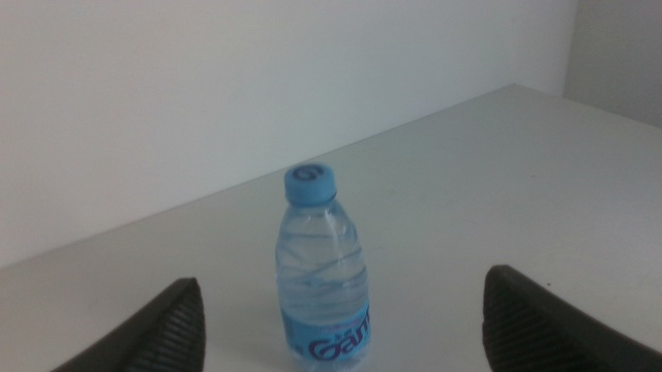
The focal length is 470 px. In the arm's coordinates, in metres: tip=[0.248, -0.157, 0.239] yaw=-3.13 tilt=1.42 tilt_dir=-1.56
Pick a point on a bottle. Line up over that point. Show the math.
Bottle: at (323, 273)
Spot straight below the gripper: below the picture
Gap right in the picture ≈ -0.011 m
Gap up in the picture ≈ 0.138 m
Picture right, in the arm's axes = (cos(yaw), sin(yaw)) = (cos(-3.13), sin(-3.13)) = (-1.000, -0.012)
Picture up, in the arm's axes = (-sin(yaw), cos(yaw)) = (0.012, -1.000)
Move = gap right × picture right + gap up × picture up = -0.011 × (-1.000, -0.012) + 0.138 × (0.012, -1.000) = (0.013, -0.138) m
New position = tip + move = (0.248, -0.157) + (0.013, -0.138) = (0.261, -0.295) m
Distance to move = √(0.013² + (-0.138)²) = 0.139 m
Already lined up (within 0.02 m)? 0.139 ≥ 0.02, so no
